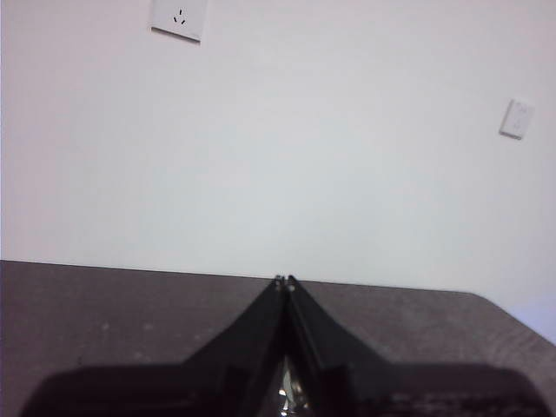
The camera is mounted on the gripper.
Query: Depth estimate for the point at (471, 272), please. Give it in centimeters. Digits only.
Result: 117.9
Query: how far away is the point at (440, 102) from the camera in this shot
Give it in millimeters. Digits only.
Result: 951
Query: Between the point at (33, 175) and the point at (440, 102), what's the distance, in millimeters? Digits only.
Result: 882
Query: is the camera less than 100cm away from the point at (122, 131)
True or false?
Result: True
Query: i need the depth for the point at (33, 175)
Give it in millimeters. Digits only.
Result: 720
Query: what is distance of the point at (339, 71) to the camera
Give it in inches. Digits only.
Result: 33.3
